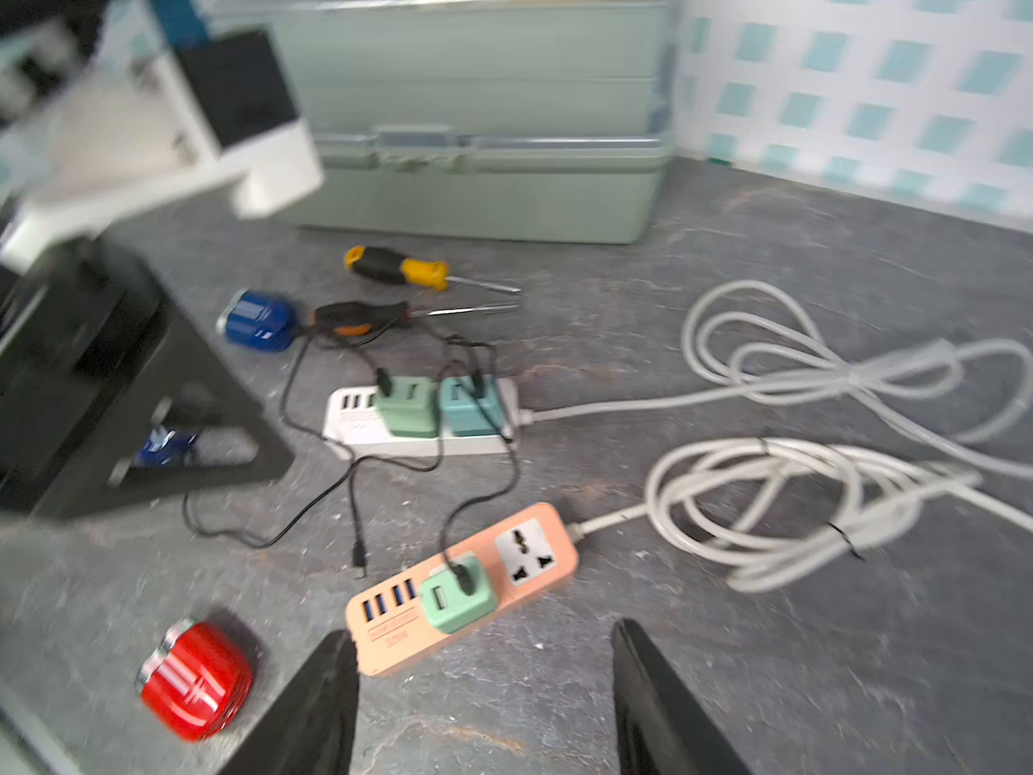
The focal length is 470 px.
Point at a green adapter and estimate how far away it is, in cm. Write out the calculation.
Pixel: (454, 610)
Endpoints: (424, 612), (488, 578)
Apparent span = √((488 − 424)² + (612 − 578)²) = 72 px
Real span ≈ 4.1 cm
Distance from the camera = focal length × real span ÷ apparent span = 470 × 4.1 ÷ 72 = 26.8 cm
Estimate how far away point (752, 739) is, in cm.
28.5
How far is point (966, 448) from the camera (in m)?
0.34
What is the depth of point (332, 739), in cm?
8.2
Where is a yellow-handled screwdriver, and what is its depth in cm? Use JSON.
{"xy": [375, 262], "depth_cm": 47.0}
